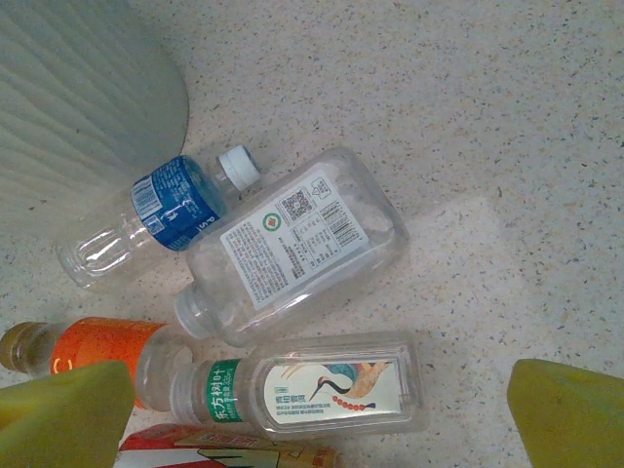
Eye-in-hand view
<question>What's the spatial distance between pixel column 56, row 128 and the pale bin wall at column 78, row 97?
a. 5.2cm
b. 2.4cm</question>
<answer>b</answer>
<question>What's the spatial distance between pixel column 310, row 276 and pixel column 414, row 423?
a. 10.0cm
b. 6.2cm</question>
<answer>a</answer>
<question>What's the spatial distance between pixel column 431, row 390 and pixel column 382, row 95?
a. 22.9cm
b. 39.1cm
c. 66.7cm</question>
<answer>a</answer>
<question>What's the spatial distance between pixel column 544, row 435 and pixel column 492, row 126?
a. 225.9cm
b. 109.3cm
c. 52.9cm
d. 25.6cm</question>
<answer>d</answer>
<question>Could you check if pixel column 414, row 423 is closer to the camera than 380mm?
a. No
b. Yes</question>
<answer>b</answer>
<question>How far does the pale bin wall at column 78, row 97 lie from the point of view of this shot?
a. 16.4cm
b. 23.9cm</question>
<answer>b</answer>
